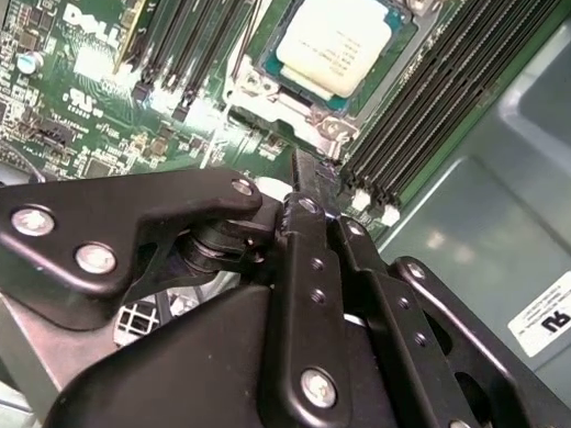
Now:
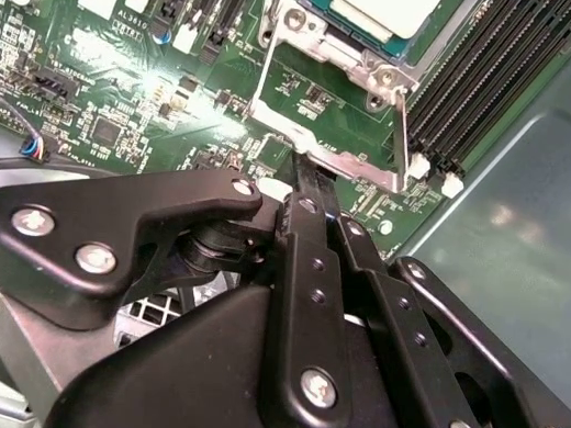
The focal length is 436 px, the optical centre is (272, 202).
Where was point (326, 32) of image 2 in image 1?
[279, 91]
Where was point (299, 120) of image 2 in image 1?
[260, 160]
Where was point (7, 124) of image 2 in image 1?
[15, 164]
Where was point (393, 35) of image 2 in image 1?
[334, 95]
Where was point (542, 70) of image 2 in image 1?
[464, 120]
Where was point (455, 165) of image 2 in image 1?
[393, 198]
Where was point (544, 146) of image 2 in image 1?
[463, 185]
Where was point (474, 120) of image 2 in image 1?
[410, 160]
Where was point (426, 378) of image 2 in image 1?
on the gripper
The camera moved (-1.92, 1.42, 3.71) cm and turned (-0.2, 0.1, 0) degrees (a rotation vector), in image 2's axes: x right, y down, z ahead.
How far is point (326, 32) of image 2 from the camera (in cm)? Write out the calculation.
Match in image 1: (279, 91)
Lens distortion: small
Without the rotation = (279, 91) rotated by (0.2, -0.1, 0) degrees = (278, 89)
Shift in y = 89 - 32 = 57 px
Pixels from centre = 89 - 202 = -113 px
Depth = (focal length * move down - pixels from centre * move ahead) / shift = (436 * 1.42 - (-113) * 3.71) / 57 = (619.12 - (-419.23)) / 57 = 1038.35 / 57 = 18.2 cm
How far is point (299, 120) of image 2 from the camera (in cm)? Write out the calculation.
Match in image 1: (260, 160)
Lens distortion: small
Without the rotation = (260, 160) rotated by (0.2, -0.1, 0) degrees = (259, 158)
Shift in x = 259 - 299 = -40 px
Pixels from centre = 259 - 272 = -13 px
Depth = (focal length * move right - pixels from centre * move ahead) / shift = (436 * (-1.92) - (-13) * 3.71) / (-40) = (-837.12 - (-48.23)) / (-40) = -788.89 / (-40) = 19.7 cm
